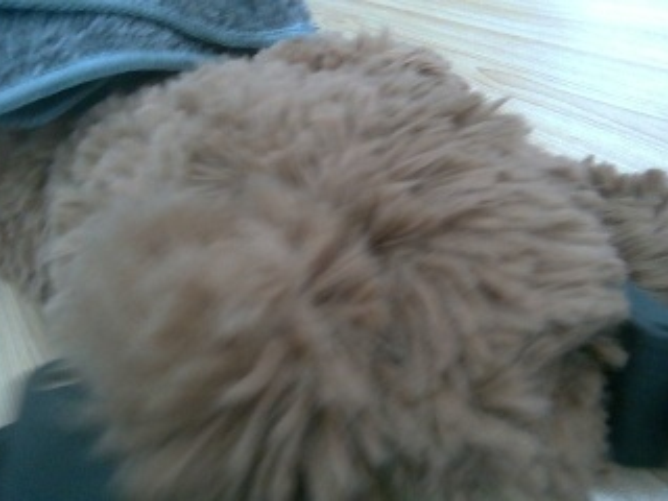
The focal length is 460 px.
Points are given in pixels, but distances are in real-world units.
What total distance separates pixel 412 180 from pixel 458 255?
1.4 centimetres

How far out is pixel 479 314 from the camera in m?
0.07

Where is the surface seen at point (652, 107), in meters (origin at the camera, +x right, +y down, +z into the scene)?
(0.166, -0.075, 0.231)

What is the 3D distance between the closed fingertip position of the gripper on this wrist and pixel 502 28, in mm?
286

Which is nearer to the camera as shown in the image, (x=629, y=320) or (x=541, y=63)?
(x=629, y=320)

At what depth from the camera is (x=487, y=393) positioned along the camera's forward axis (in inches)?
2.44

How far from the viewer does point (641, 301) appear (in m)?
0.07

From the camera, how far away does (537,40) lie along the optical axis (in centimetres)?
29.8

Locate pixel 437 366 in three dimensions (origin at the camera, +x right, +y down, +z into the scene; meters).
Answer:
(0.014, 0.016, 0.062)

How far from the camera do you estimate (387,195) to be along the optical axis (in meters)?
0.07

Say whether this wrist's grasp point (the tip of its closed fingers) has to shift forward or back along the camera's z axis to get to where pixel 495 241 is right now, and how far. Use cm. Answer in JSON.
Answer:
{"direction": "back", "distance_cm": 4.3}

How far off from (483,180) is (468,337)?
0.03 meters

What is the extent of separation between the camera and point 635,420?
6.9cm

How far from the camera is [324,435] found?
5.7 cm

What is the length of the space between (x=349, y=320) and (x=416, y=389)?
0.01 meters

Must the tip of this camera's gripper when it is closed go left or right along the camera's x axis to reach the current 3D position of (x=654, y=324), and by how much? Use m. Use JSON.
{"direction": "right", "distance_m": 0.037}

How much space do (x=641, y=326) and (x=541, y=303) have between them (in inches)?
0.64

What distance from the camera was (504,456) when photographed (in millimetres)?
61

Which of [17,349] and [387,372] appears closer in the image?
[387,372]

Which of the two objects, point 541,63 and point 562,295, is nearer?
point 562,295

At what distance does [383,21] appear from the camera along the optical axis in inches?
14.62

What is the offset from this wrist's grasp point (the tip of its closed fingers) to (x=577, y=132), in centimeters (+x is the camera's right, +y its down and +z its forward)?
(11.5, -6.8, 12.0)

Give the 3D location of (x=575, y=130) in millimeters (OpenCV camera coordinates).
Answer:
(126, -63, 233)
